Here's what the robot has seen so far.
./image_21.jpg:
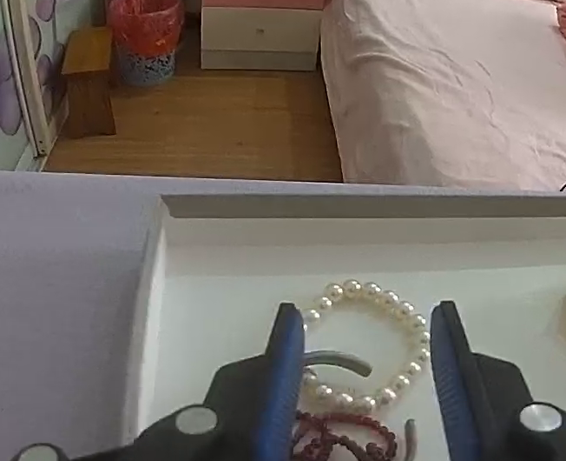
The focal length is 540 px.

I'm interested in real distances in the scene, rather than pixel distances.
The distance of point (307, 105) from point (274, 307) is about 156.1 cm.
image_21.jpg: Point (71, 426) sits 20.7 cm from the camera.
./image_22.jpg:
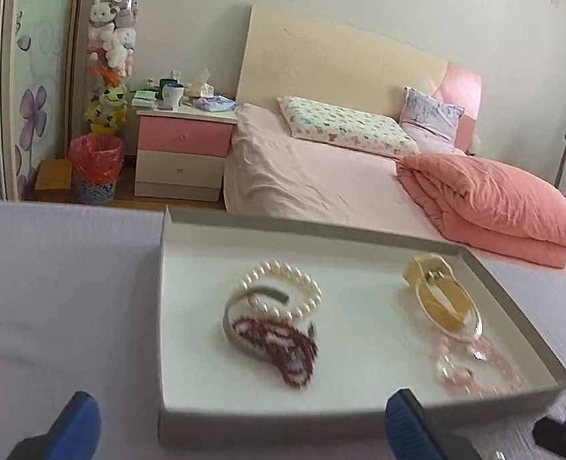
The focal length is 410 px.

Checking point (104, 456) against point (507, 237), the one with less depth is point (104, 456).
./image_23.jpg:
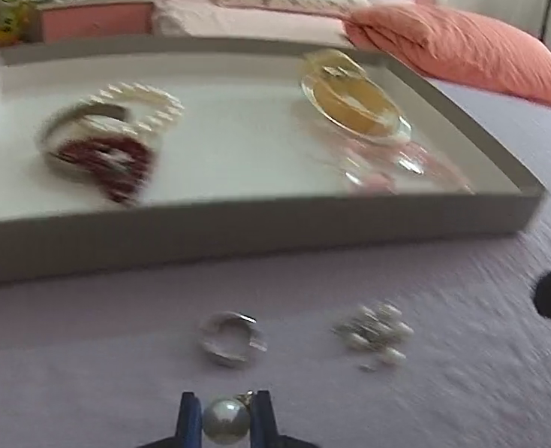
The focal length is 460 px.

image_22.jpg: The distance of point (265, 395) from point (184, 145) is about 178.6 cm.
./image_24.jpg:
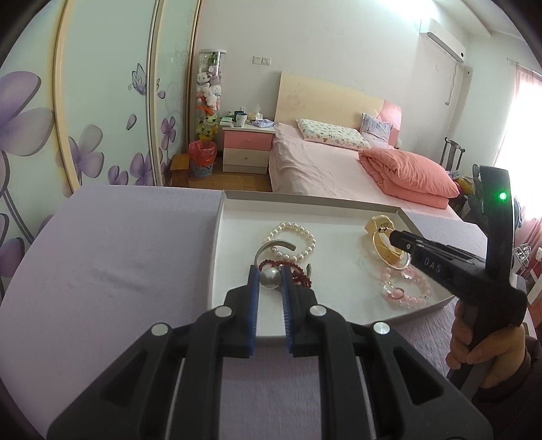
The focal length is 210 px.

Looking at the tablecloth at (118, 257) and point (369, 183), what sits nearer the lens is the tablecloth at (118, 257).
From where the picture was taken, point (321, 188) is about 106.1 cm away.
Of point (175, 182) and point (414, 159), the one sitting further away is point (175, 182).
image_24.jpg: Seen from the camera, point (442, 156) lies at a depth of 181.8 cm.
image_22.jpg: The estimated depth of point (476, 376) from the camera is 29.6 cm.
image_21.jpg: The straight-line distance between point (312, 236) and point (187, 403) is 10.9 cm.
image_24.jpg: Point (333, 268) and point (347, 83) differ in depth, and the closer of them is point (333, 268).
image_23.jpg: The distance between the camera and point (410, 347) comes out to 18.1 cm.
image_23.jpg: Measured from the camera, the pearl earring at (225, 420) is 11.4 cm away.
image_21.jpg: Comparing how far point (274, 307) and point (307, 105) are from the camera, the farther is point (307, 105).
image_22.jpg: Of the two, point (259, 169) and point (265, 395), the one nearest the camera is point (265, 395).
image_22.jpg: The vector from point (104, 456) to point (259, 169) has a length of 136.1 cm.
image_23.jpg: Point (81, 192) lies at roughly 21.3 cm from the camera.
